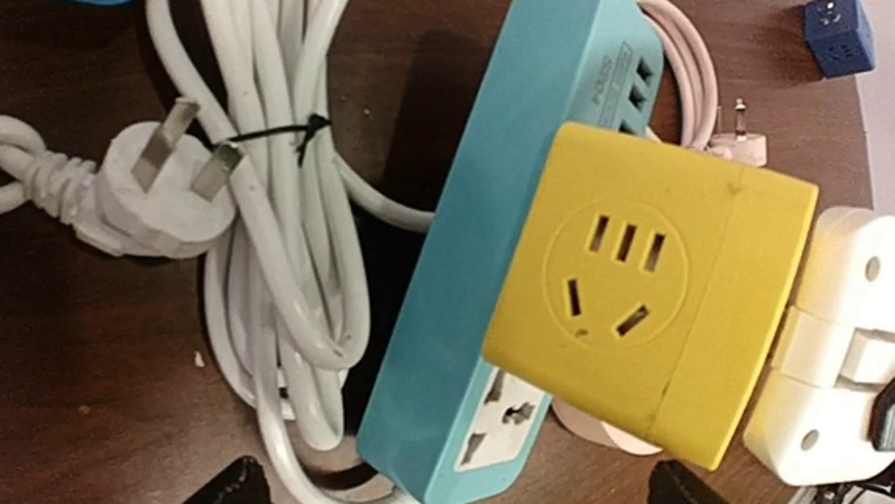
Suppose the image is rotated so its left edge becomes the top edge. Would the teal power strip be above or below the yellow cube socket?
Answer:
Above
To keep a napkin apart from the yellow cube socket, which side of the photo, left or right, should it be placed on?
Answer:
Left
